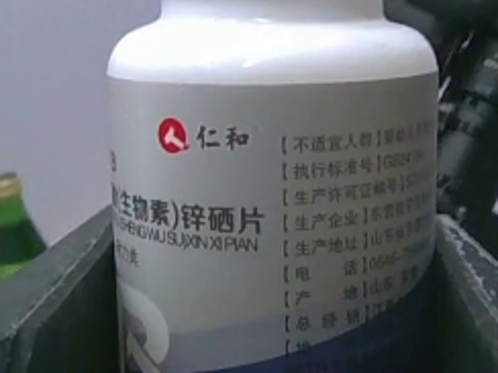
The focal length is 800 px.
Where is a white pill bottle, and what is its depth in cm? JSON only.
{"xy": [274, 107], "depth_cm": 10.1}
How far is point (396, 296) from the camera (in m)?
0.112
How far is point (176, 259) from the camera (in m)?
0.106
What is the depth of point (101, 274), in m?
0.120
